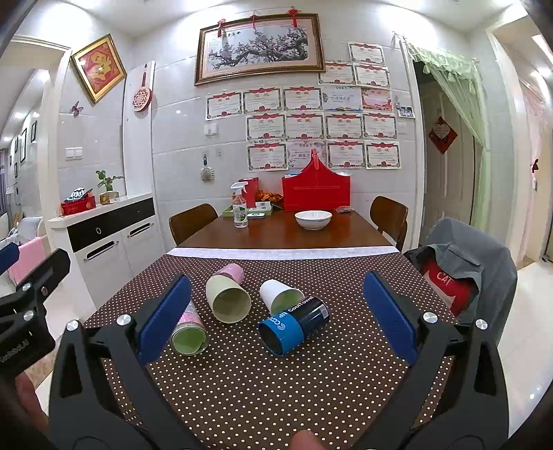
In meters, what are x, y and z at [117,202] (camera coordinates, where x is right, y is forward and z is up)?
(-1.113, 1.167, 0.086)

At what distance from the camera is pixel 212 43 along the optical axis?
1.245 metres

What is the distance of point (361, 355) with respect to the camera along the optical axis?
0.278 metres

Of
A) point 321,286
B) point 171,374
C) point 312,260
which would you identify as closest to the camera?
point 171,374

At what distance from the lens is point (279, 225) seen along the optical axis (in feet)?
3.414

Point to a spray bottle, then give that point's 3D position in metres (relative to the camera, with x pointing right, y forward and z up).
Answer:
(239,206), at (-0.187, 1.021, 0.040)

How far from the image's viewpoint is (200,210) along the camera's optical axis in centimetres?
123.4

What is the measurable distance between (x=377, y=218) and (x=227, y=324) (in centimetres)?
111.6

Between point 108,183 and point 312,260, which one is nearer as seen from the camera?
point 312,260

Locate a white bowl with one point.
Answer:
(313,218)

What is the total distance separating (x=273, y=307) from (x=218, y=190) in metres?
1.304

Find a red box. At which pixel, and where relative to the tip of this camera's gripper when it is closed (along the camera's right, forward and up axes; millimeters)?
(316,192), offset (233, 1159, 172)

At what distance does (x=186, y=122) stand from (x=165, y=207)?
0.727 metres

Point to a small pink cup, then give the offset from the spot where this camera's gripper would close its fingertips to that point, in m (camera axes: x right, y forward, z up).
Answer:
(232, 272), offset (-0.111, 0.356, -0.099)

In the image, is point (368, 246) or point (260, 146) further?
point (260, 146)

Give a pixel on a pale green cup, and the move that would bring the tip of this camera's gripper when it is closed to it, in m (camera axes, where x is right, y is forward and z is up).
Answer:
(226,299), offset (-0.108, 0.281, -0.140)

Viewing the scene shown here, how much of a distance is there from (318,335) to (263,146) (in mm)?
1316

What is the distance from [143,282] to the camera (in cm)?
51.5

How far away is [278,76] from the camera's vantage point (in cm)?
130.4

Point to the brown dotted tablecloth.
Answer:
[263,374]

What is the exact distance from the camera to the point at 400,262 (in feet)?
1.854

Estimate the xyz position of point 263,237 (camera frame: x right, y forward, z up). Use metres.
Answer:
(-0.061, 0.875, -0.094)

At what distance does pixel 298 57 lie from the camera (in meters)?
1.237
